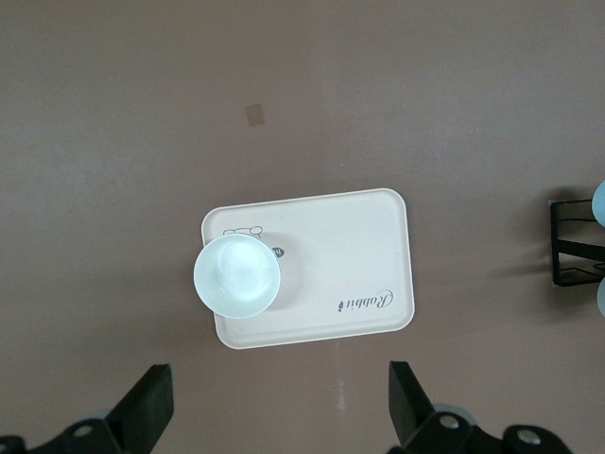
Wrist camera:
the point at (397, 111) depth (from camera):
53.6 cm
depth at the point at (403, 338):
57.3 cm
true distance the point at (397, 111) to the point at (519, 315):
37.1 cm
